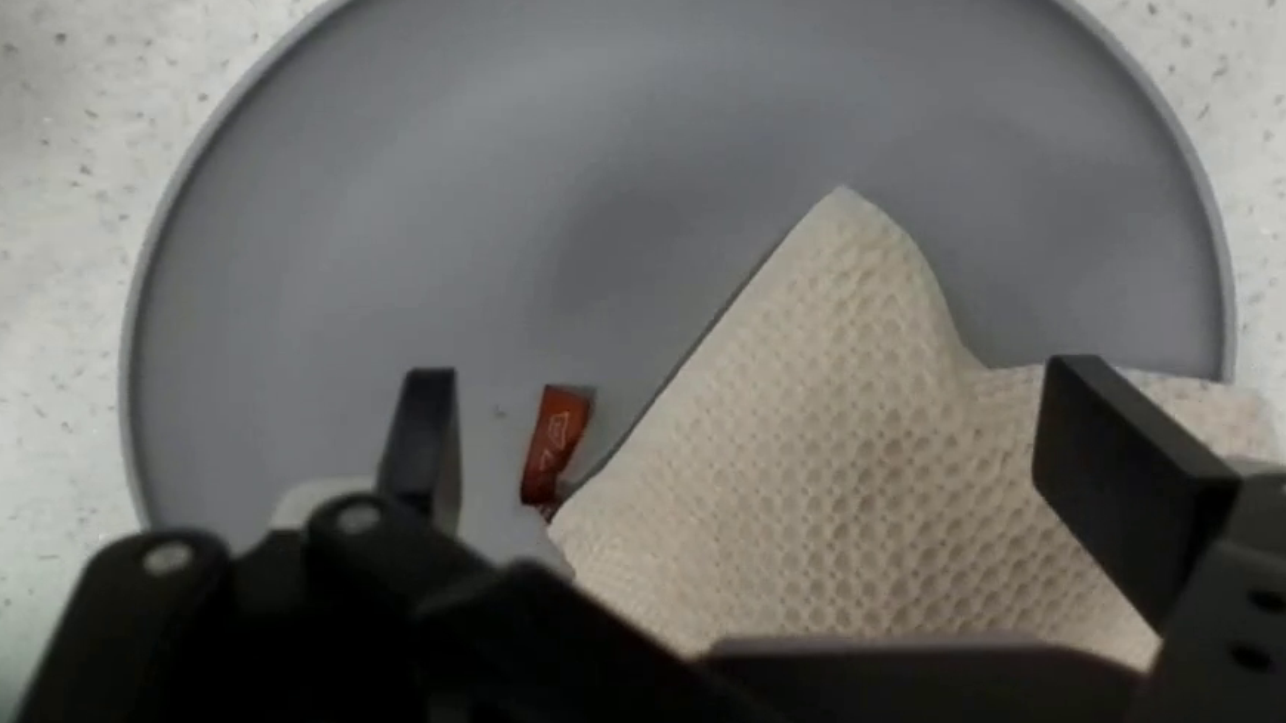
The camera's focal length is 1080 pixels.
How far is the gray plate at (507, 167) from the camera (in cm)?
23.6
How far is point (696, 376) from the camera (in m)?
0.248
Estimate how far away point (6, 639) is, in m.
0.301
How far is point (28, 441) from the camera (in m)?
0.276
